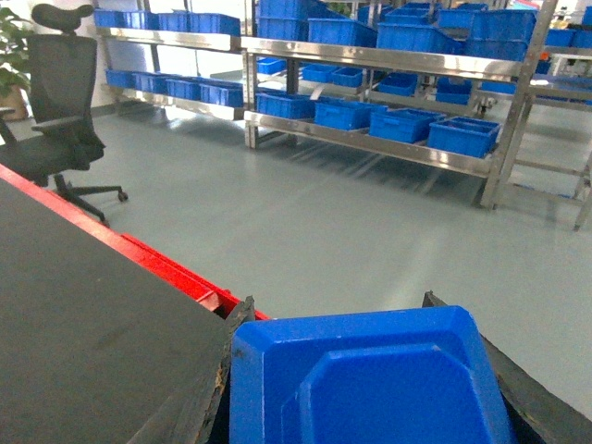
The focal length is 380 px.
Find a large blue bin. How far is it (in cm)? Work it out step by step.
Pixel: (405, 375)
Opposite edges: (232, 375), (494, 375)
Apparent span = 494 - 232 = 262 px
Real span ≈ 4.6 cm
Distance = focal length × real span / apparent span = 380 × 4.6 / 262 = 6.7 cm
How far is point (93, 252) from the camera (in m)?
0.566
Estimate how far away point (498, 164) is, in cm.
234.2
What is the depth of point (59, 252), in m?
0.562
